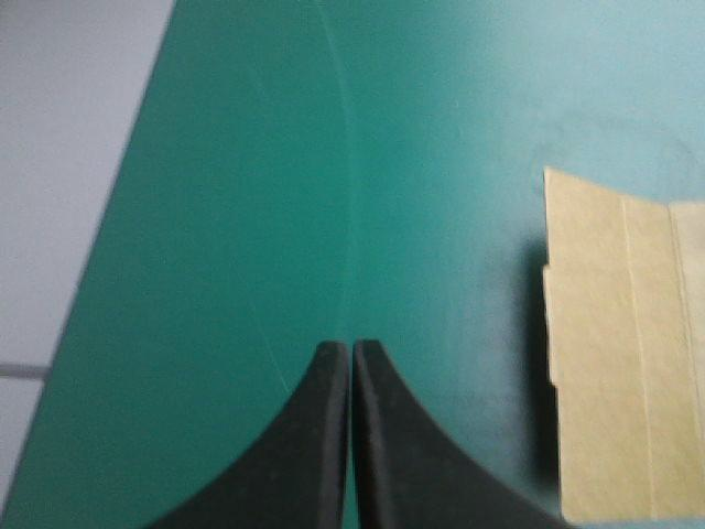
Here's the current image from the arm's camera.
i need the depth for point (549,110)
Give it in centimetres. 36.4
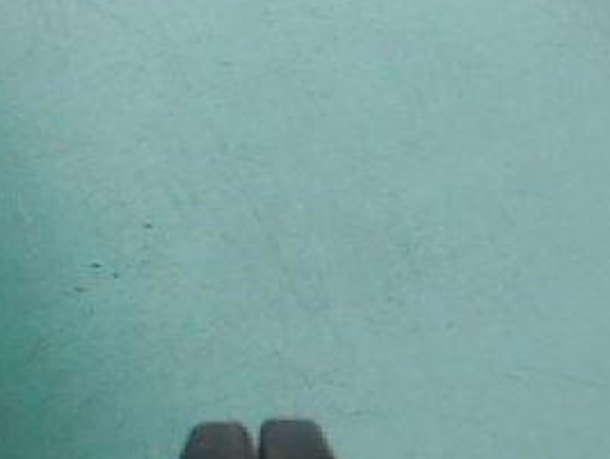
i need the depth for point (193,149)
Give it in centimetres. 50.5
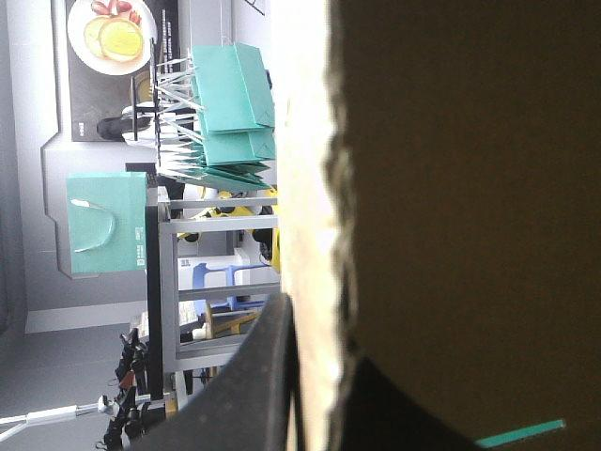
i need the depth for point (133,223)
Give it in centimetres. 208.8
